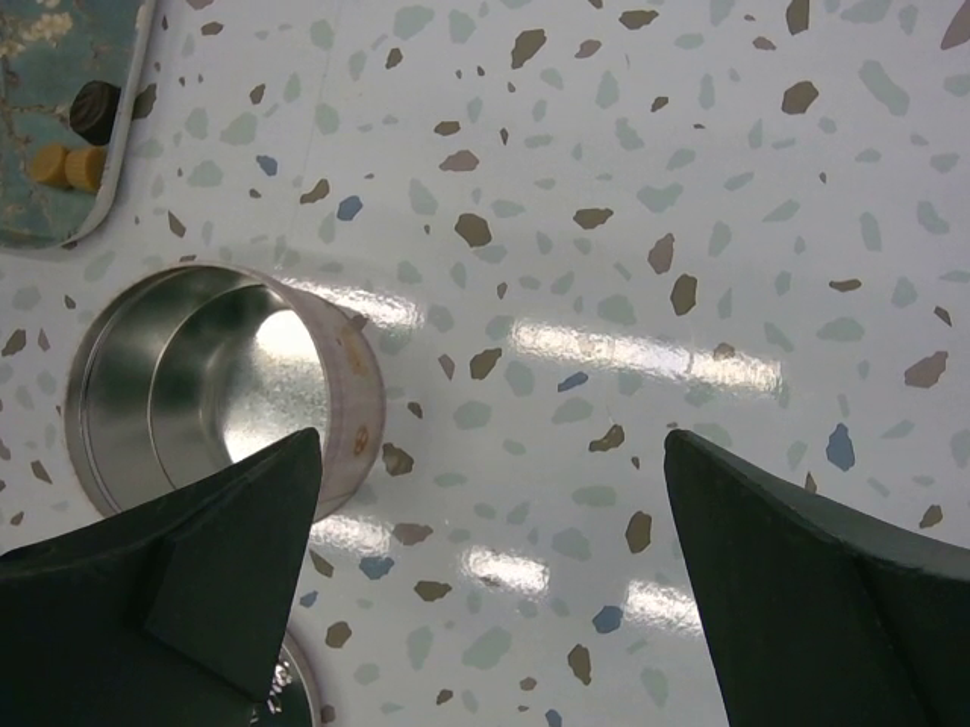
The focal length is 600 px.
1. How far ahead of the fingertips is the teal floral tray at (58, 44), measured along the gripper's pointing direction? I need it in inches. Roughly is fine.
Approximately 12 inches.
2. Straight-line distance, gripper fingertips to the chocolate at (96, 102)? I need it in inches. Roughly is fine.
Around 13 inches, I'd say.
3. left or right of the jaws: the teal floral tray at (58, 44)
From what I can see, left.
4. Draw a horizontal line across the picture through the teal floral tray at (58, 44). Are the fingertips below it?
Yes.
